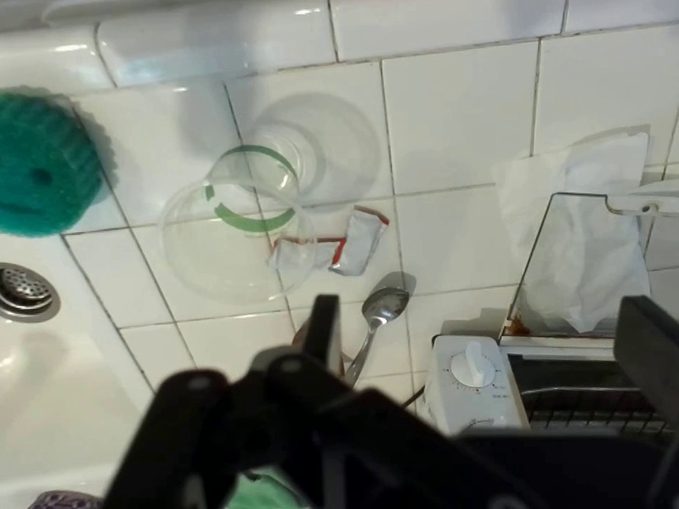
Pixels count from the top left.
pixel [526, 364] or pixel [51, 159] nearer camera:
Pixel [51, 159].
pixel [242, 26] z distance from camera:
35 cm.
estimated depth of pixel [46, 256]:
47 cm.
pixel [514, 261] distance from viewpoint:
47 cm.
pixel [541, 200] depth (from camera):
42 cm.
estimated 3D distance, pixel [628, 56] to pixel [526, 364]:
30 cm.
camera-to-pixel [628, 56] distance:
35 cm.
